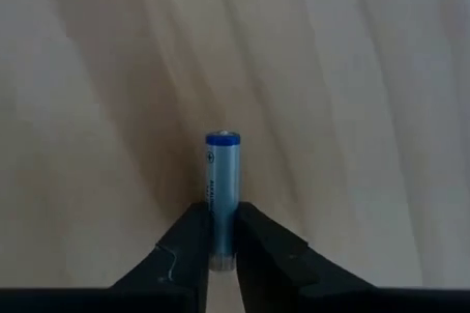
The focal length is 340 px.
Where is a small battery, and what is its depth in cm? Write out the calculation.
Location: (223, 182)
Edges: (223, 131), (223, 269)
Apparent size = 269 − 131 = 138 px
True size ≈ 4.2 cm
Distance = focal length × true size ÷ apparent size = 340 × 4.2 ÷ 138 = 10.3 cm
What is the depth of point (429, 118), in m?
0.11
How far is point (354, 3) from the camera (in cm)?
10.1
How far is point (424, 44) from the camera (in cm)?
10.4
